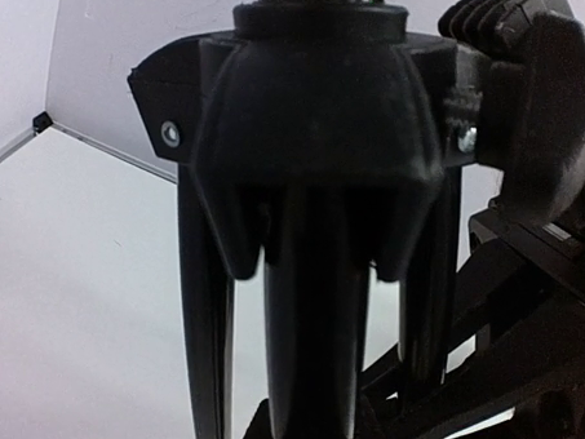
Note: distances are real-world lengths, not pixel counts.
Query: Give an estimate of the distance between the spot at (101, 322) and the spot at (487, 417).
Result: roughly 0.366 m
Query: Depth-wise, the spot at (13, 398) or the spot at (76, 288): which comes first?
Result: the spot at (13, 398)
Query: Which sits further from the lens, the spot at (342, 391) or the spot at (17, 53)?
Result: the spot at (17, 53)
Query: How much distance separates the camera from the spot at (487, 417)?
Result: roughly 0.098 m
